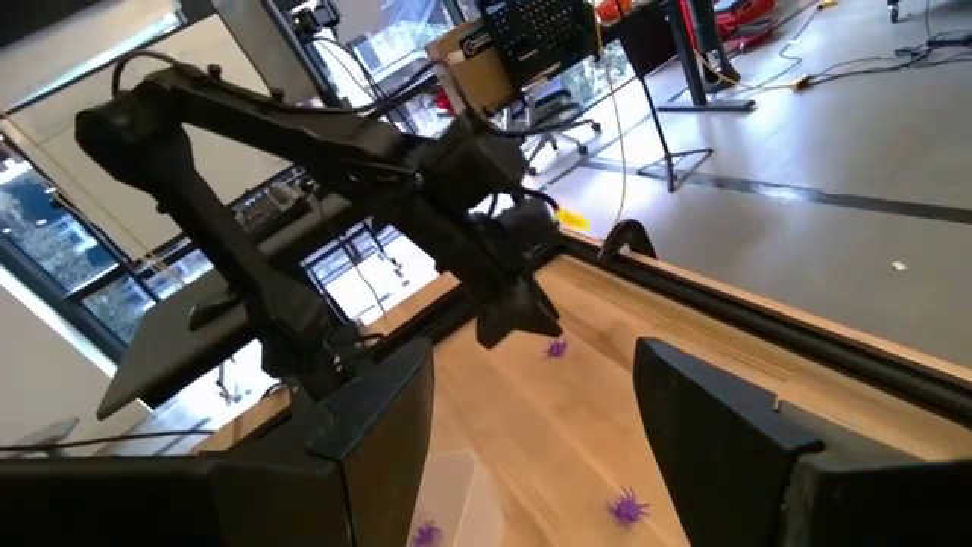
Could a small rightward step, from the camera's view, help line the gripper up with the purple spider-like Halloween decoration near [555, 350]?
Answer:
yes
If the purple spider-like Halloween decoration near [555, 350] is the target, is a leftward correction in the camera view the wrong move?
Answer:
yes
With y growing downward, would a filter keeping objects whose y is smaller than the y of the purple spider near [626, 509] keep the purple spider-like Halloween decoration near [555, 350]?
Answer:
yes
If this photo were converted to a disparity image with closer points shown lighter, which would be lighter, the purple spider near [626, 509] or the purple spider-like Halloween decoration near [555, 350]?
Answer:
the purple spider
